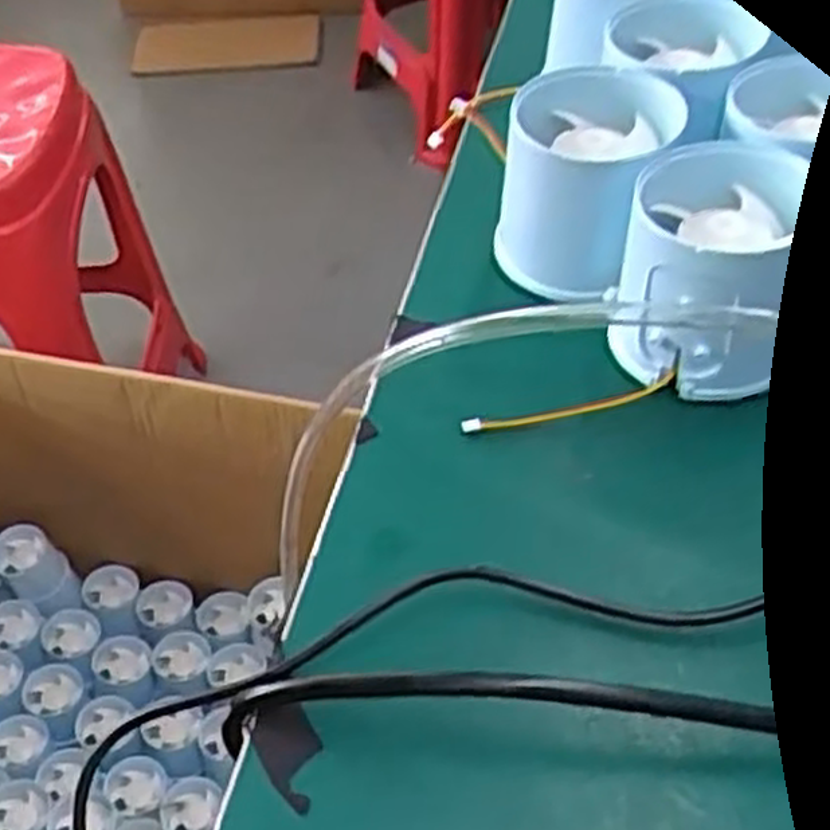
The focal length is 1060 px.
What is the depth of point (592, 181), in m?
0.316
